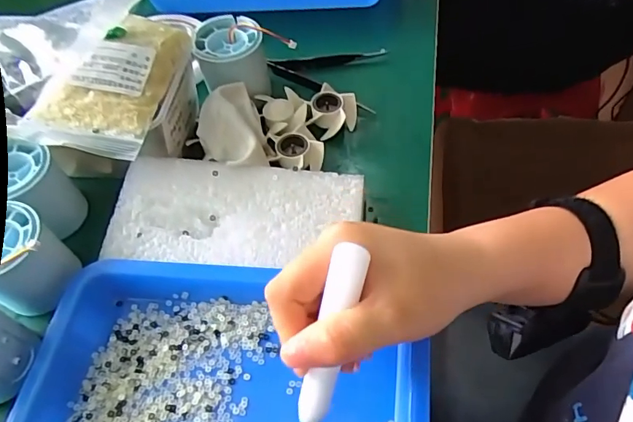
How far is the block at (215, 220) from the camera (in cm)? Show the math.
Endpoints: (116, 205), (362, 220)
Actual size ≈ 16.5 cm
Size in pixels = √((362 − 116)² + (220 − 205)²) = 246 px
Focal length ≈ 460 px
Depth = focal length × actual size / size in pixels = 460 × 16.5 / 246 = 30.9 cm
